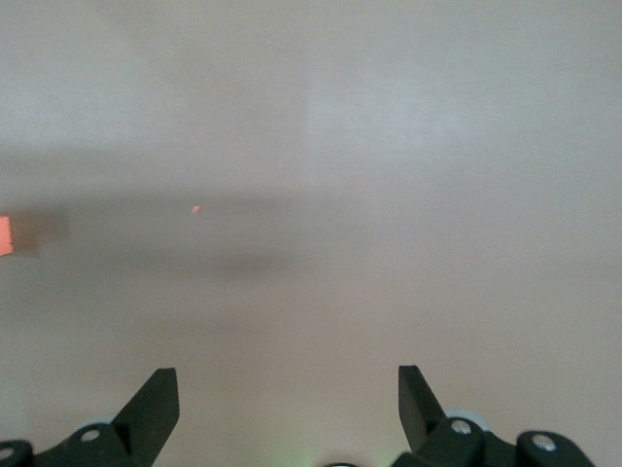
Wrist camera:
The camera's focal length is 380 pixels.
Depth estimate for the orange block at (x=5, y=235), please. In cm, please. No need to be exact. 63 cm.
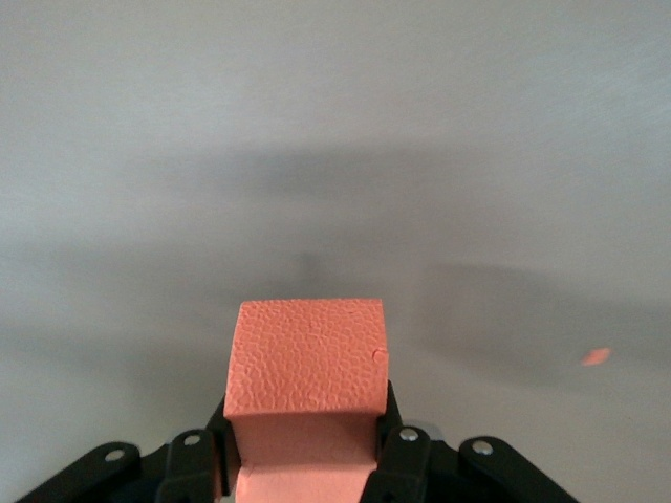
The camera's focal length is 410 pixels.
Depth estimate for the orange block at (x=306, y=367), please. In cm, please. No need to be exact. 13 cm.
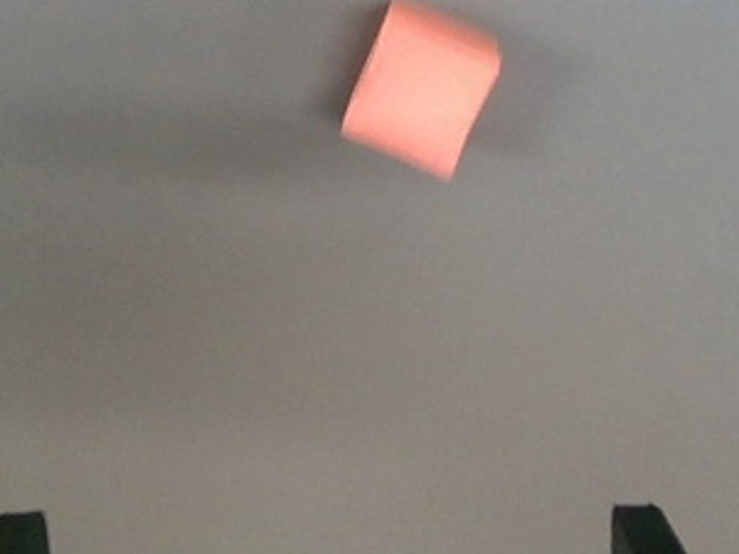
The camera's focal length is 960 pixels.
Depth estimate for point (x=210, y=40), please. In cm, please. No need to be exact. 51 cm.
